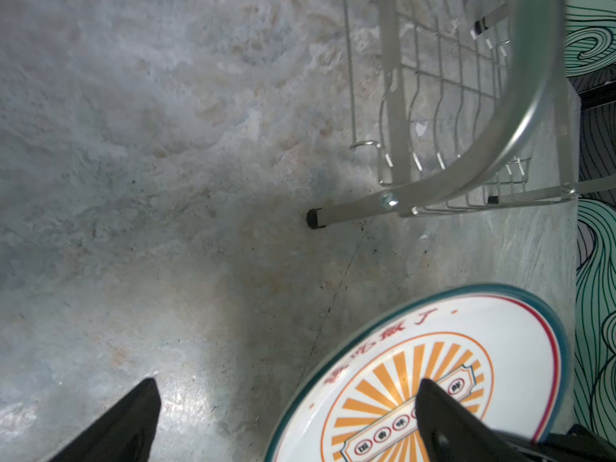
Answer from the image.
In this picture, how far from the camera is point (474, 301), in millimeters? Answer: roughly 142 millimeters
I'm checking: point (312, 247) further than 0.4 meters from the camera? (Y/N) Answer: N
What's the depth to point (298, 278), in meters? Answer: roughly 0.211 meters
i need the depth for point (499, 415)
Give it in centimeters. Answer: roughly 19.6 centimeters
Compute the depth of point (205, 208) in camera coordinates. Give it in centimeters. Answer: roughly 17.1 centimeters
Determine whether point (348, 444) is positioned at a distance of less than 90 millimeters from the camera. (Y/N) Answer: N
